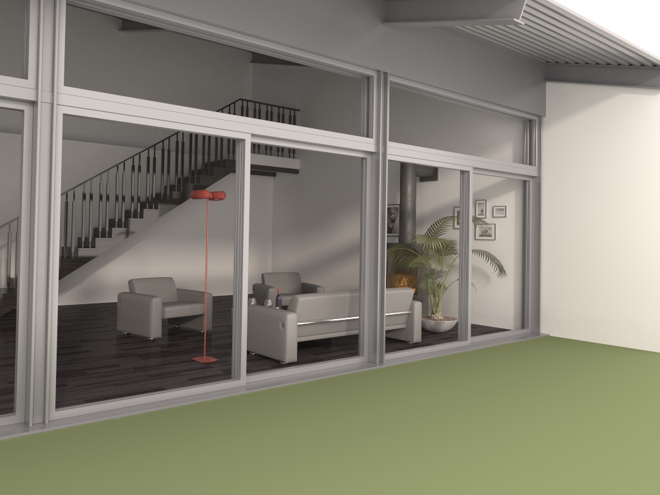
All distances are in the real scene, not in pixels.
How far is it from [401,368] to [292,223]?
23.6 ft

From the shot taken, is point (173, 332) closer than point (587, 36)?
No

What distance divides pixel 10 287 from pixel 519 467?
358 inches

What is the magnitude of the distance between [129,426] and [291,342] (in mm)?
2173

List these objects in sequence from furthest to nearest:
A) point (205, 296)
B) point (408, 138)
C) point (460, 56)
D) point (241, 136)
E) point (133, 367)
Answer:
point (408, 138), point (460, 56), point (205, 296), point (133, 367), point (241, 136)

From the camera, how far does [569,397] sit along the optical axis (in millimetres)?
4846

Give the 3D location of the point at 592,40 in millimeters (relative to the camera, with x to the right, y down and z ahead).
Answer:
(2850, -2013, 6212)

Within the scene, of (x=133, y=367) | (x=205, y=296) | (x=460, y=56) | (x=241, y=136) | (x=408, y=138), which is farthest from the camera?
(x=408, y=138)

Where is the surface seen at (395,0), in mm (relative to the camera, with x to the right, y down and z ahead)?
(671, -2310, 5862)

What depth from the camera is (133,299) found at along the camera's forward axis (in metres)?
7.33

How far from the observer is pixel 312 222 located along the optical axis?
12.1 metres

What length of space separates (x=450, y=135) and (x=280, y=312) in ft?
15.9

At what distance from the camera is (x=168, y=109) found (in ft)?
14.8

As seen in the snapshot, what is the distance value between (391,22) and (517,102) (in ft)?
8.53

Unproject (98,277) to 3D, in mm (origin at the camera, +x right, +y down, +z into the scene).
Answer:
(-4344, 979, 10738)

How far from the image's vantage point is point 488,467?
3.33 metres

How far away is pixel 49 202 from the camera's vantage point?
3.94 metres

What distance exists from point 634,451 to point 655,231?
4.12 meters

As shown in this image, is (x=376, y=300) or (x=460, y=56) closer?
(x=376, y=300)

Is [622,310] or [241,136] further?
[622,310]

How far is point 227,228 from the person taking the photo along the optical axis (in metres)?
12.5

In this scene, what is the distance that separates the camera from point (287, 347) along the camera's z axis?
583 cm

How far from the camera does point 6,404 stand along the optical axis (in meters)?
4.38
